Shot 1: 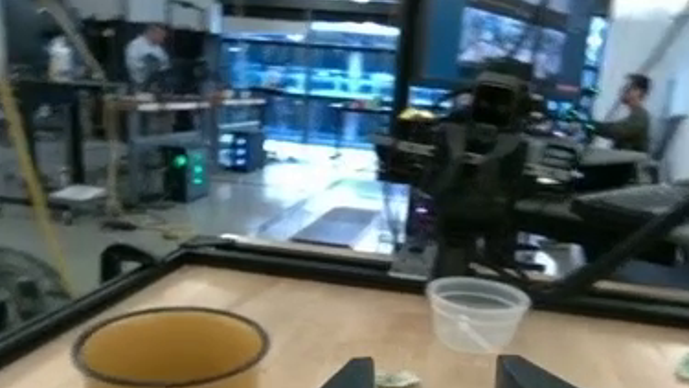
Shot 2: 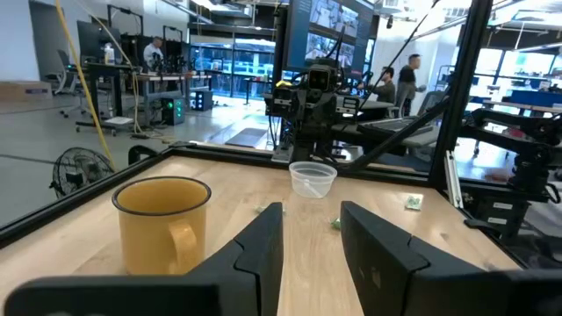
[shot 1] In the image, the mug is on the left.
